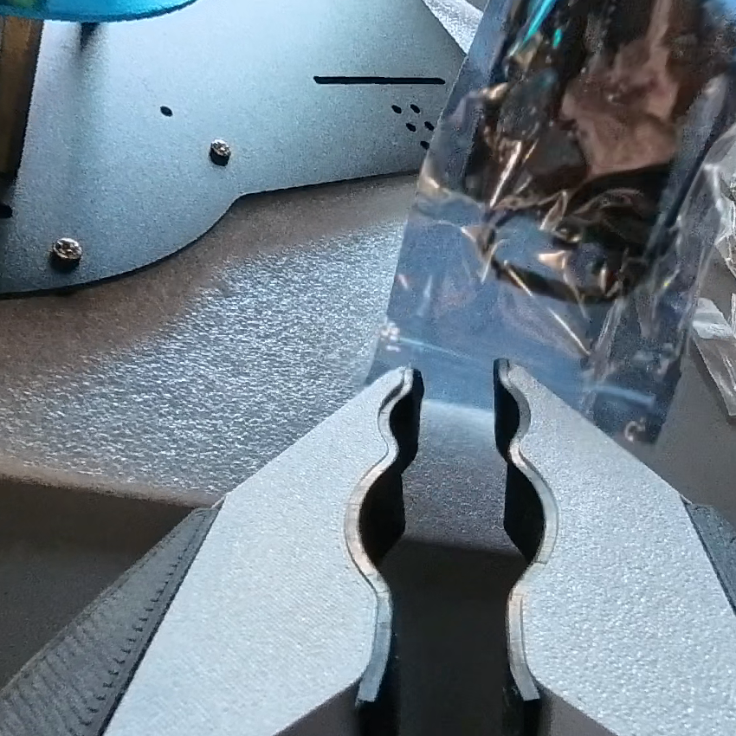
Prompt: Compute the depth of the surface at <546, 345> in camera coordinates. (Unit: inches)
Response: 6.7 in

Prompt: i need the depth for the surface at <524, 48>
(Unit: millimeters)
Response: 154 mm

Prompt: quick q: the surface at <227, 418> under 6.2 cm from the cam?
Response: no

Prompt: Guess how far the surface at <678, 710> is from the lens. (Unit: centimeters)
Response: 6.2 cm

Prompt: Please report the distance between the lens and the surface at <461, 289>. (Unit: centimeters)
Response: 17.1 cm

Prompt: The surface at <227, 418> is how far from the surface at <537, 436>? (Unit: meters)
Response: 0.072 m

